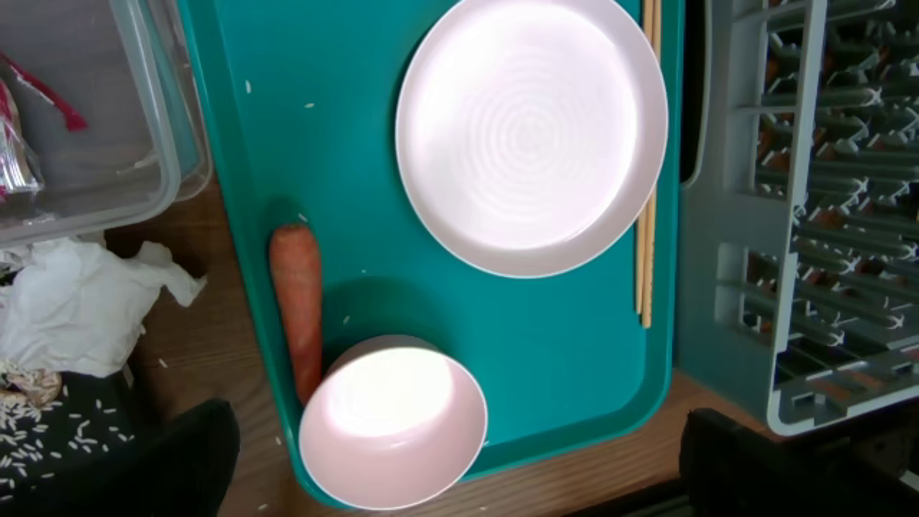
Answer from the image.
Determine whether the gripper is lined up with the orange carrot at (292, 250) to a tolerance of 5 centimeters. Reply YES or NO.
NO
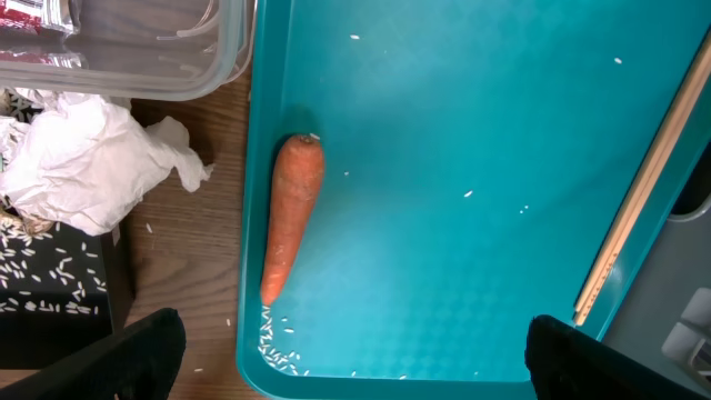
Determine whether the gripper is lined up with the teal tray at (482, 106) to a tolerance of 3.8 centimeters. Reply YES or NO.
NO
